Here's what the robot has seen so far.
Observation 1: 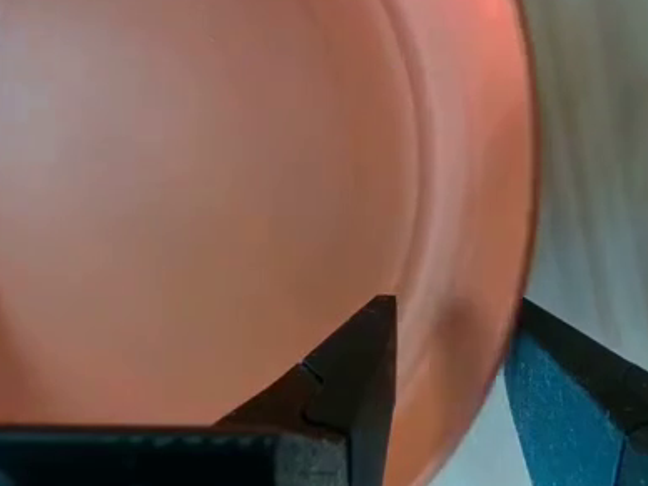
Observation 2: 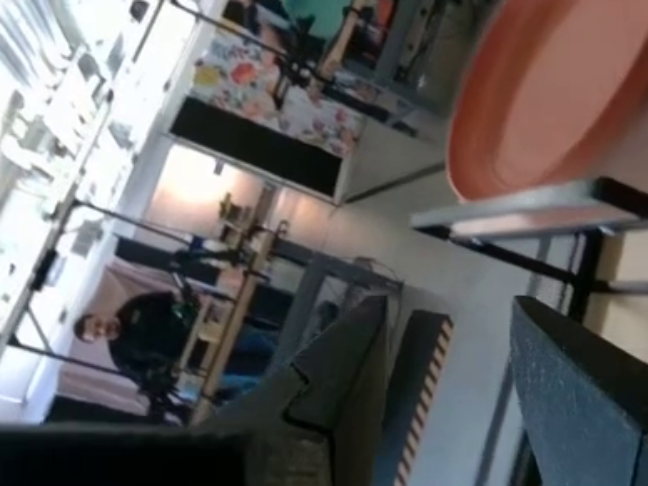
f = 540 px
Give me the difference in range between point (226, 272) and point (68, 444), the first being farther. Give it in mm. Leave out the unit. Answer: 3520
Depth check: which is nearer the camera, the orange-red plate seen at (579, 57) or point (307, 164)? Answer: orange-red plate seen at (579, 57)
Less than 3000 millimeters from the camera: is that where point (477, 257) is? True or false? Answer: True.
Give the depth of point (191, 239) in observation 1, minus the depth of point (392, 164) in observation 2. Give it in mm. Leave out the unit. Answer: -4252
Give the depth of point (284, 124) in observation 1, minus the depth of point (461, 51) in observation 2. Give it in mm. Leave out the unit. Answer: -3842
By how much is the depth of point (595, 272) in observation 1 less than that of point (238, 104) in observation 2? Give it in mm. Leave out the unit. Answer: 4418
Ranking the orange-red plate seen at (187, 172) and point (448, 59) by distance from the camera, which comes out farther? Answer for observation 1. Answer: orange-red plate seen at (187, 172)
